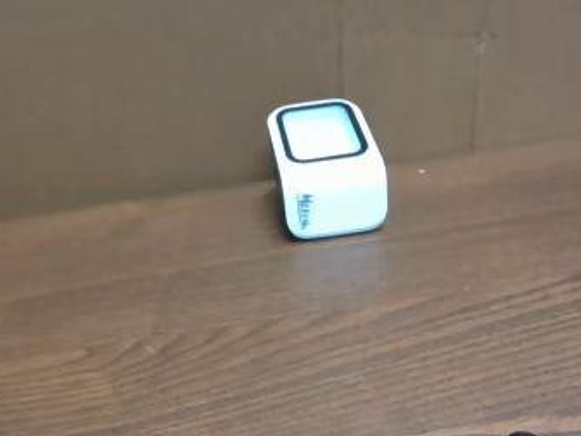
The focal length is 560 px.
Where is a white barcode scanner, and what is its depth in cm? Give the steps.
Position in the image: (332, 175)
Edges: (279, 177), (381, 158)
Apparent span = √((381 - 279)² + (177 - 158)²) = 104 px
True span ≈ 8.8 cm
Distance from the camera = focal length · true span / apparent span = 560 · 8.8 / 104 = 47.4 cm
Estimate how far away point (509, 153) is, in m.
0.591
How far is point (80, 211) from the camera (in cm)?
61.3
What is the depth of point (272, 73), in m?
0.577
